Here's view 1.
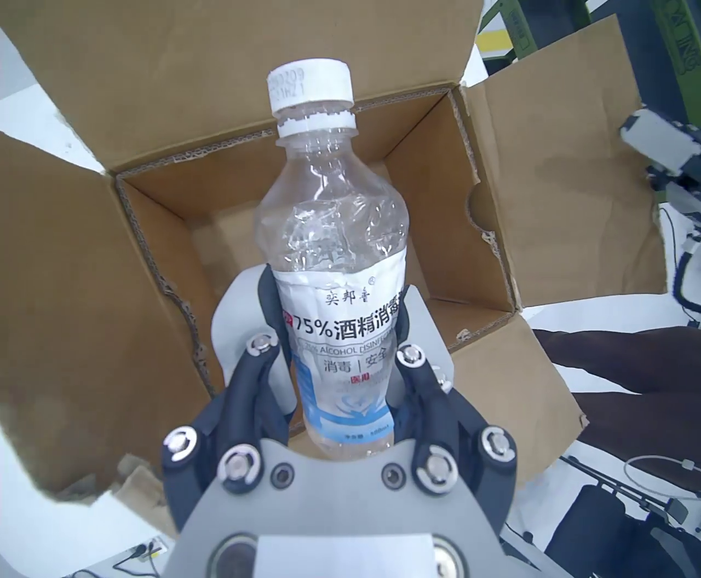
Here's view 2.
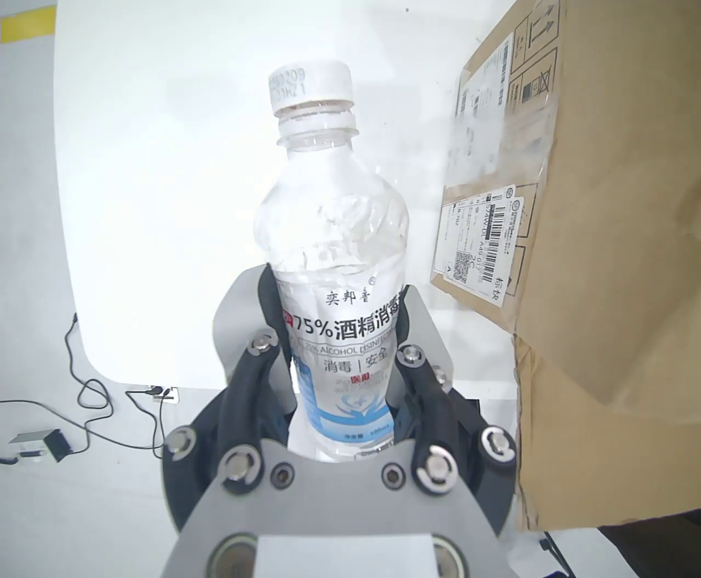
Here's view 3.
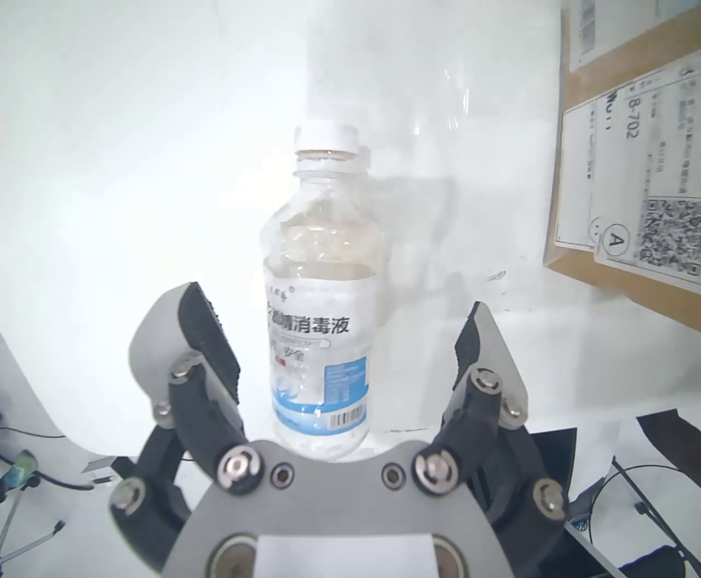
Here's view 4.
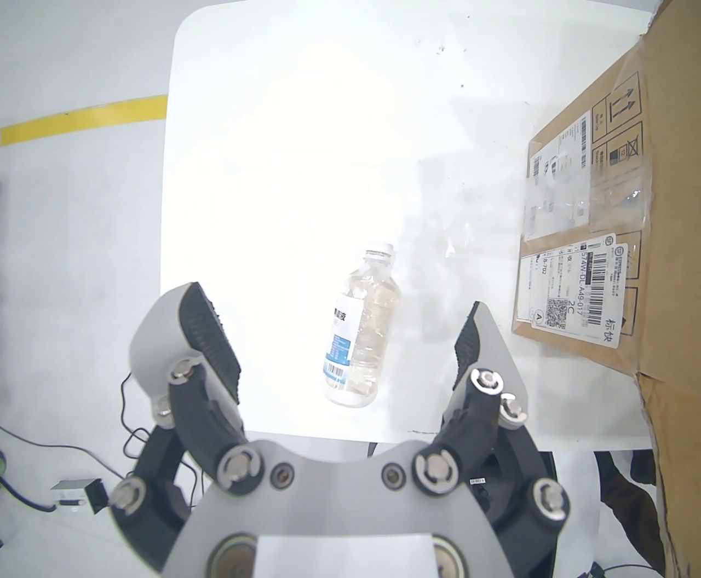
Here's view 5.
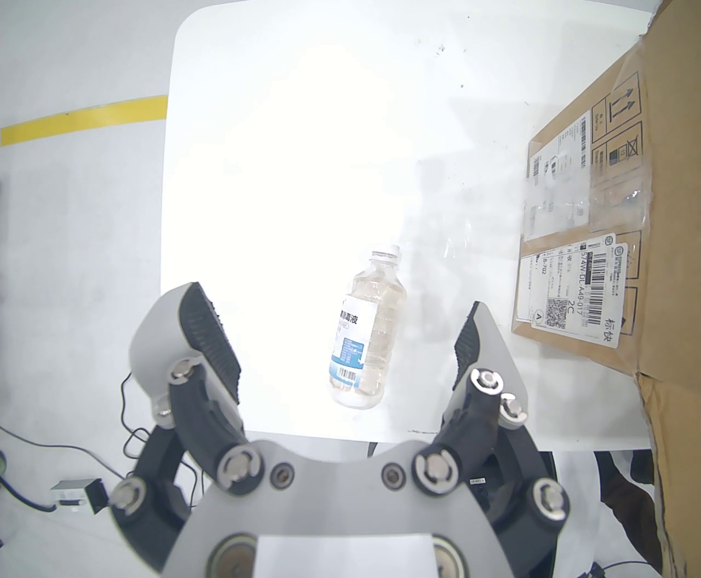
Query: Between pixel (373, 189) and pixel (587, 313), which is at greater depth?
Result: pixel (373, 189)
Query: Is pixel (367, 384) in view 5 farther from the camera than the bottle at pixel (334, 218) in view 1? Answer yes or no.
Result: yes
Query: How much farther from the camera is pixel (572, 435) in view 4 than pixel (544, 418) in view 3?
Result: 9.7 cm
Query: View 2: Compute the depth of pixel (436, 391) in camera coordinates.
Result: approx. 7.9 cm
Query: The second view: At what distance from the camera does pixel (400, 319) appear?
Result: approx. 12.0 cm
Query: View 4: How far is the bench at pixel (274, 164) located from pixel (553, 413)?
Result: approx. 48.3 cm
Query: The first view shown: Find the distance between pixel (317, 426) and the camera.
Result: approx. 13.9 cm
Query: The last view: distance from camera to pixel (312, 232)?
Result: approx. 34.2 cm
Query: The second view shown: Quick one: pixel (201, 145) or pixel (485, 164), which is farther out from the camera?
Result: pixel (201, 145)
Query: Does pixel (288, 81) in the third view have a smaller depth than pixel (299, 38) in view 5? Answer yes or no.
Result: yes
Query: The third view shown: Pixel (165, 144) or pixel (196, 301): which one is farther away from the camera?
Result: pixel (165, 144)
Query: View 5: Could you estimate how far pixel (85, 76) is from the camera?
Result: approx. 103.5 cm
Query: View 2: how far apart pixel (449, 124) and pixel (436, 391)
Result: approx. 31.7 cm
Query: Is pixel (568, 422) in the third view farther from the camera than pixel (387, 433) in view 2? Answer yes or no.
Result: yes
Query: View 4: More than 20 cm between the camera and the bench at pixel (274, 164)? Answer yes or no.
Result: yes
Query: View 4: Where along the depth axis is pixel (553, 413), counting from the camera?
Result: approx. 31.4 cm
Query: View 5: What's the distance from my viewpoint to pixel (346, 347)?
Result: approx. 26.9 cm
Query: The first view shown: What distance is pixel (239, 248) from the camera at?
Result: approx. 34.1 cm
